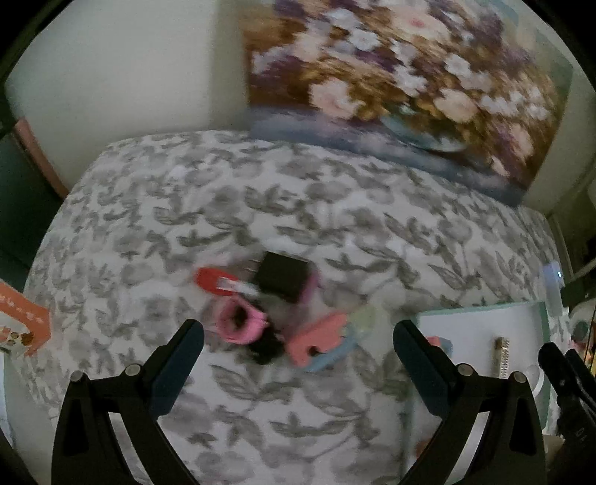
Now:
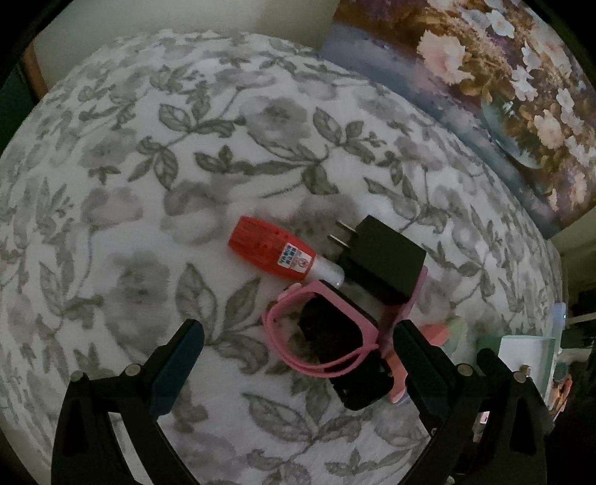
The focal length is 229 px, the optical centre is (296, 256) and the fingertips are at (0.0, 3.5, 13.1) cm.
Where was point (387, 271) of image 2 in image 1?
[277, 281]
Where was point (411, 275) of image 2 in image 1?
[294, 280]
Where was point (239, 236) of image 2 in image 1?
[199, 278]
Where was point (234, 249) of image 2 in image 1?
[199, 285]
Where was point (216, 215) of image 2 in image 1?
[190, 269]
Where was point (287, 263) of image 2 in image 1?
[223, 288]
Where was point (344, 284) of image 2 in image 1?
[261, 295]
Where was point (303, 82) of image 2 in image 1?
[237, 168]
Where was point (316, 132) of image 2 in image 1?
[244, 205]
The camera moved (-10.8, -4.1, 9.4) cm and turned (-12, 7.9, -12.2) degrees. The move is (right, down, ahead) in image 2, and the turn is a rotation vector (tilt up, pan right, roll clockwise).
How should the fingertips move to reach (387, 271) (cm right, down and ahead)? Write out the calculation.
In image 1: (277, 281)
Lens distortion: small
Without the rotation = (277, 281) rotated by (12, -7.9, 12.2) degrees = (245, 225)
Disparity in x = 245 − 387 = -142 px
Pixels from centre = 245 − 296 = -51 px
Depth = (focal length × move right − pixels from centre × move ahead) ÷ disparity = (229 × (-10.8) − (-51) × 9.4) ÷ (-142) = (-2473.2 − (-479.4)) ÷ (-142) = -1993.8 ÷ (-142) = 14.0 cm
Right of the camera ≈ 5.9 cm
Down from the camera ≈ 1.0 cm
From the fingertips = (right, down, depth) − fingertips = (5.9, 1.0, 14.0) − (0.0, 3.5, 13.1) = (5.9, -2.5, 0.9) cm
Between the fingers? no
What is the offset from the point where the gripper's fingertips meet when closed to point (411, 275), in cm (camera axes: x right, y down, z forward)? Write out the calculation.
In image 1: (294, 280)
Lens distortion: small
Without the rotation = (294, 280) rotated by (12, -7.9, 12.2) degrees = (262, 228)
Disparity in x = 262 − 411 = -149 px
Pixels from centre = 262 − 296 = -34 px
Depth = (focal length × move right − pixels from centre × move ahead) ÷ disparity = (229 × (-10.8) − (-34) × 9.4) ÷ (-149) = (-2473.2 − (-319.6)) ÷ (-149) = -2153.6 ÷ (-149) = 14.5 cm
Right of the camera ≈ 8.0 cm
Down from the camera ≈ 1.3 cm
From the fingertips = (right, down, depth) − fingertips = (8.0, 1.3, 14.5) − (0.0, 3.5, 13.1) = (8.0, -2.2, 1.4) cm
Between the fingers? no
